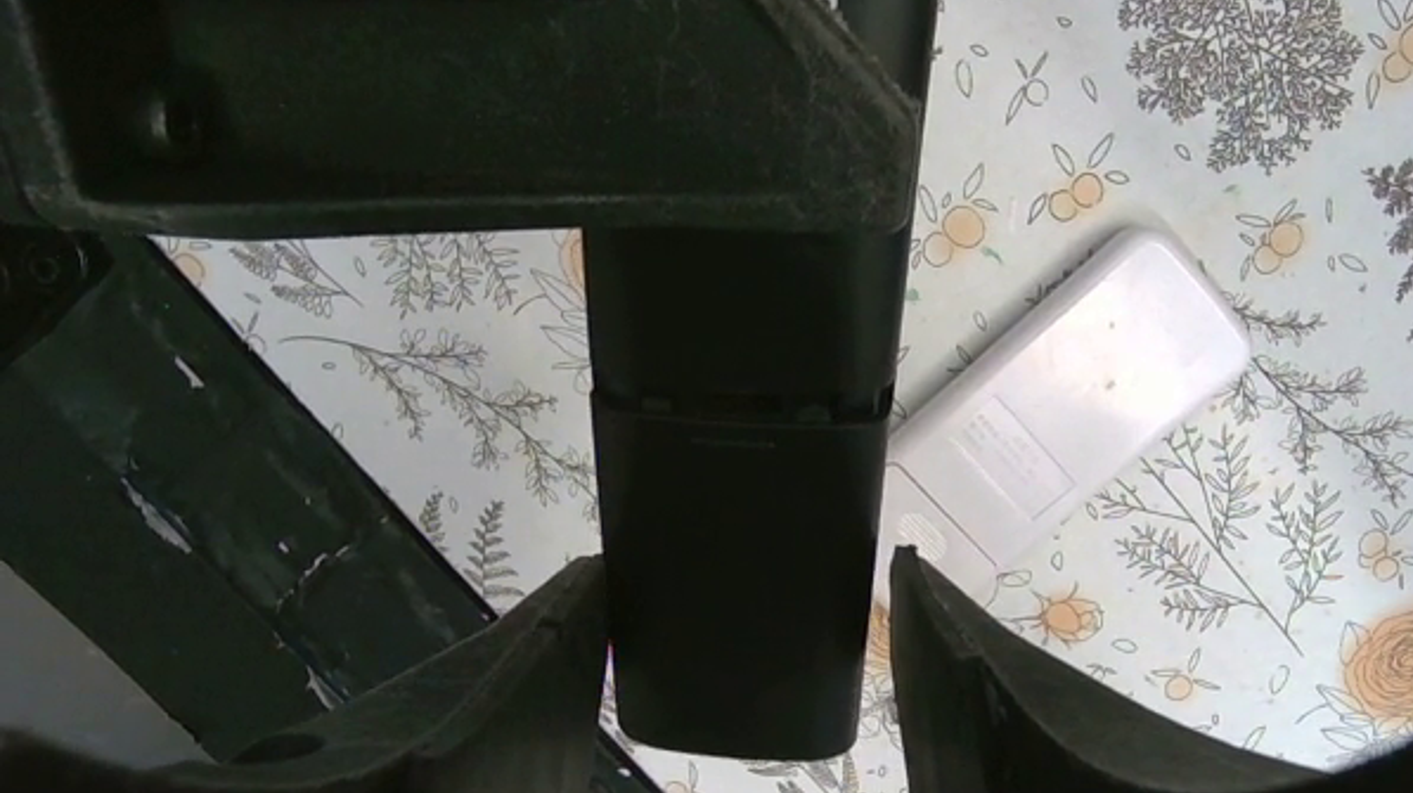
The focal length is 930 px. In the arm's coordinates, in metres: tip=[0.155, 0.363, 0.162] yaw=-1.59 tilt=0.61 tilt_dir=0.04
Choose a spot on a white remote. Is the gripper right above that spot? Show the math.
White remote: pixel (1132, 342)
Where the gripper would land: (749, 577)
Error right in the picture ≈ 0.102 m
Error up in the picture ≈ 0.022 m
Picture right, in the arm's axes = (cos(yaw), sin(yaw)) = (cos(-1.59), sin(-1.59)) = (-0.019, -1.000)
Picture up, in the arm's axes = (-sin(yaw), cos(yaw)) = (1.000, -0.019)
Move = error right · picture right + error up · picture up = 0.102 · (-0.019, -1.000) + 0.022 · (1.000, -0.019) = (0.020, -0.102) m
New position = tip + move = (0.155, 0.363) + (0.020, -0.102) = (0.175, 0.261) m
Distance to move = √(0.020² + (-0.102)²) = 0.104 m
Lined up (within 0.02 m)? 0.104 ≥ 0.02, so no
